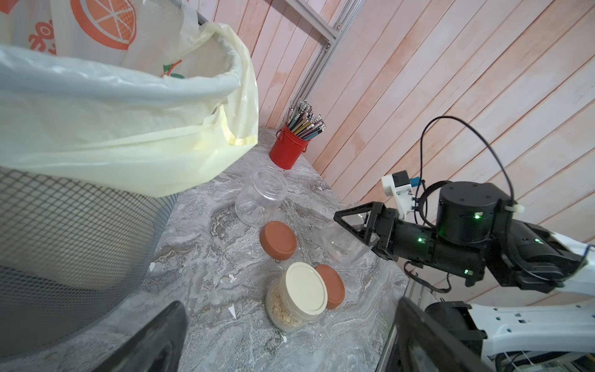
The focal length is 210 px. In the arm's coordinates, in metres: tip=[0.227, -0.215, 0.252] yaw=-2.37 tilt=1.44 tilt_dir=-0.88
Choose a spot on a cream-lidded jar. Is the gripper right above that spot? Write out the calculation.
Cream-lidded jar: at (299, 297)
Where the gripper would land: below the image
Gap right in the image ≈ 0.107 m
Gap up in the image ≈ 0.114 m
Image right, in the arm's axes = (cos(yaw), sin(yaw)) = (cos(-2.37), sin(-2.37)) = (-0.717, -0.697)
Image up, in the arm's axes = (-sin(yaw), cos(yaw)) = (0.697, -0.717)
Move = gap right × image right + gap up × image up = 0.107 × (-0.717, -0.697) + 0.114 × (0.697, -0.717) = (0.003, -0.156) m
Target = tip + move = (0.227, -0.215) + (0.003, -0.156) = (0.230, -0.371) m
Length of the move = √(0.003² + (-0.156)²) = 0.156 m
Lined up (within 0.02 m)? 0.156 ≥ 0.02, so no
